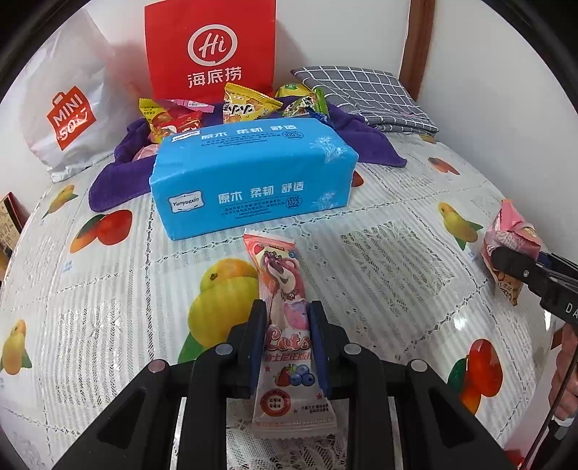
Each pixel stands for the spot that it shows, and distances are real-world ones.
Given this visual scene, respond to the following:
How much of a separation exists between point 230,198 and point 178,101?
0.205 meters

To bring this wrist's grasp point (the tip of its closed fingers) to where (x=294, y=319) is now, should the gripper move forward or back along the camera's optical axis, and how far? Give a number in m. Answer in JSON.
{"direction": "back", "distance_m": 0.026}

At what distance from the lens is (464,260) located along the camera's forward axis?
157 mm

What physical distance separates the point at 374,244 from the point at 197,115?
241 mm

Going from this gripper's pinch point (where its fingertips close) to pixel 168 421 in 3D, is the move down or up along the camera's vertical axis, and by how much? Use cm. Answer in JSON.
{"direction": "down", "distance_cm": 1.7}

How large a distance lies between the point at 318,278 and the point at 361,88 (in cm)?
50.8

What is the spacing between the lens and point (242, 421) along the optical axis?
86 millimetres

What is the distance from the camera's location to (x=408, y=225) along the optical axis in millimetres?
184

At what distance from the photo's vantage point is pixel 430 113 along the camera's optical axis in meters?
0.473

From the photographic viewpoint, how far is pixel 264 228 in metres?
0.169

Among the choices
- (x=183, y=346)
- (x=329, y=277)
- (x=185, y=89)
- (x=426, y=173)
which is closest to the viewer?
(x=183, y=346)

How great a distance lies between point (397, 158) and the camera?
25.4 centimetres

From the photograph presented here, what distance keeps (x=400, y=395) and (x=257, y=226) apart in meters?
0.145

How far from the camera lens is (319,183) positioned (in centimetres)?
16.4

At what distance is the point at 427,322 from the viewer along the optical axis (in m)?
0.121

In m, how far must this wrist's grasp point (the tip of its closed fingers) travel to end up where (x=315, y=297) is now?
0.021

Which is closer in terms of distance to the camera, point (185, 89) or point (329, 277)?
point (329, 277)

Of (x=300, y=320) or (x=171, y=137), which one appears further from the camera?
(x=171, y=137)

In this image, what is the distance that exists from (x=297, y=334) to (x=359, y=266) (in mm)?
77

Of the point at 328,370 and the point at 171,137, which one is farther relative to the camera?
the point at 171,137

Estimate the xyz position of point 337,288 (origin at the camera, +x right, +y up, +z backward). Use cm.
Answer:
(3.5, -2.4, -13.9)

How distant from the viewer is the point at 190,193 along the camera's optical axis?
0.136m

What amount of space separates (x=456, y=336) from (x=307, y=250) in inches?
5.09

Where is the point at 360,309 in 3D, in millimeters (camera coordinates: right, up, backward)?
(47, -36, -129)

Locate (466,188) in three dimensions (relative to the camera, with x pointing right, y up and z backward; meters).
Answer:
(0.287, 0.099, -0.252)

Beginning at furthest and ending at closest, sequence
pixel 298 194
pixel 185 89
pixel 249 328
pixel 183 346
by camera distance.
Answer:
1. pixel 185 89
2. pixel 298 194
3. pixel 183 346
4. pixel 249 328

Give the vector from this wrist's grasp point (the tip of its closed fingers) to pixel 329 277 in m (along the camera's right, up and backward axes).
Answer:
(0.030, 0.017, -0.014)
